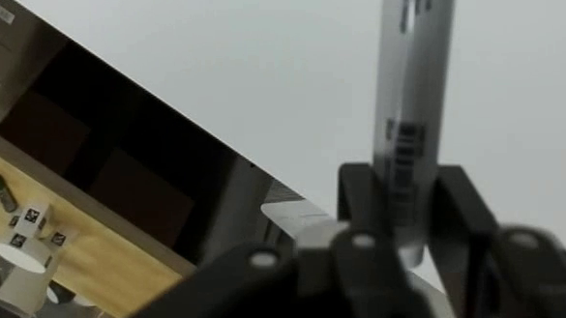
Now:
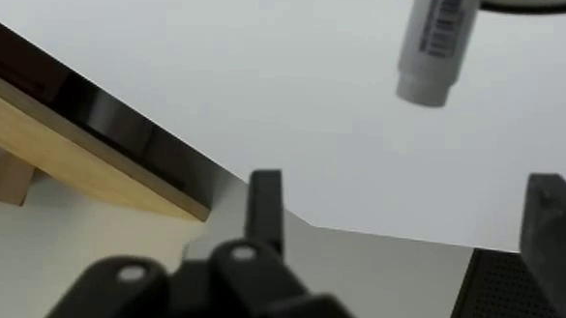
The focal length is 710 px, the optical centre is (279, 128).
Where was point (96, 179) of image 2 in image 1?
out of view
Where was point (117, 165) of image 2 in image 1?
hidden
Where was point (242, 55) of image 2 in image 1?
[461, 92]
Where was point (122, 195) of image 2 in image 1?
out of view
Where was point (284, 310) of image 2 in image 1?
on the gripper
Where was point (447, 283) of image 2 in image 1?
out of view
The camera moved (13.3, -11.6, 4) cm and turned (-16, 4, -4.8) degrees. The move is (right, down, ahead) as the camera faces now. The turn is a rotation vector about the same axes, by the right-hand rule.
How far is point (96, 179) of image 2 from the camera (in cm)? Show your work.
Match in image 1: out of view, so can't triangulate
Depth by eye: about 157.7 cm
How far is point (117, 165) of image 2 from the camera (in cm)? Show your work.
Match in image 1: hidden, so can't triangulate
Depth by eye: about 138.5 cm
